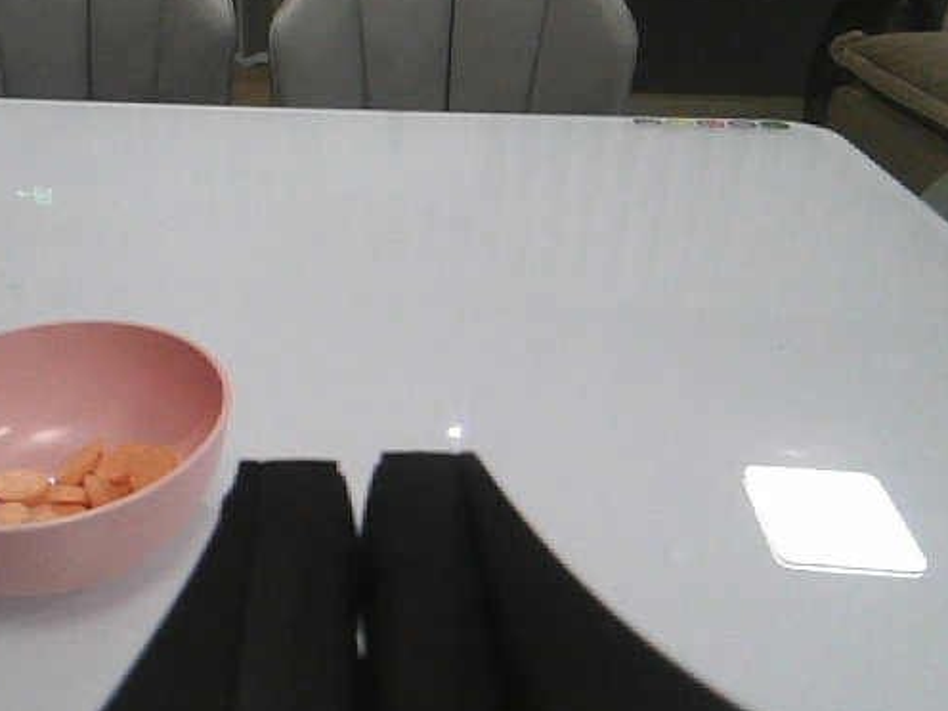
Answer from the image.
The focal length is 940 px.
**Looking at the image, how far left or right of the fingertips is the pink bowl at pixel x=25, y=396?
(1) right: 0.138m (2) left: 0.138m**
(2) left: 0.138m

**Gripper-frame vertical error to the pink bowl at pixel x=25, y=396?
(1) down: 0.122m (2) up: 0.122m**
(1) down: 0.122m

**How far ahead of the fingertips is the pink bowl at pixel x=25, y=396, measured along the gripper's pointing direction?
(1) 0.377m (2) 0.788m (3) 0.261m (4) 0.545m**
(3) 0.261m

